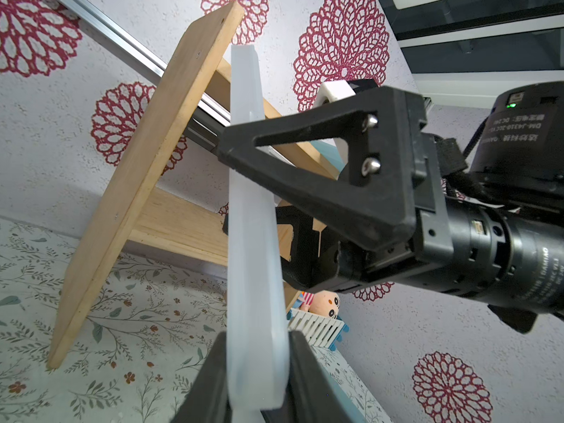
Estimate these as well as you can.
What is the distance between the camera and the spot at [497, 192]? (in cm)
15.8
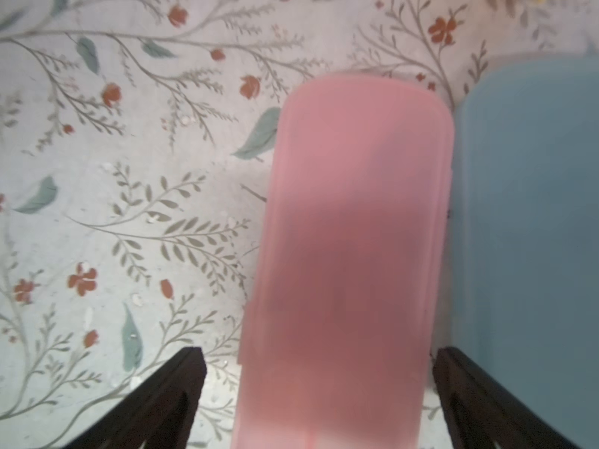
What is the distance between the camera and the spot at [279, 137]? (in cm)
12.6
